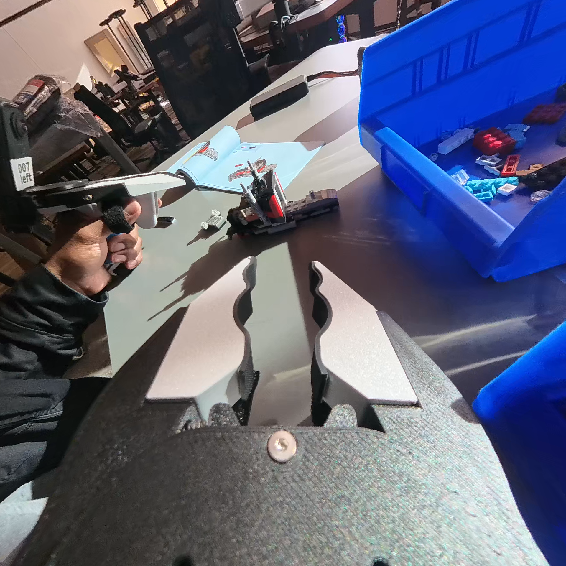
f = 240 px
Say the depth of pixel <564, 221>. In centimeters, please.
10 centimeters
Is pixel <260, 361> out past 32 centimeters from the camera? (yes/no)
No
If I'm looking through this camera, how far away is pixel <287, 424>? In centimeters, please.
15 centimeters
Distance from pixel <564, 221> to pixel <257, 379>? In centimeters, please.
19 centimeters
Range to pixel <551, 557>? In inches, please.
4 inches
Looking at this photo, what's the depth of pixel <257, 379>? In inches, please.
7 inches
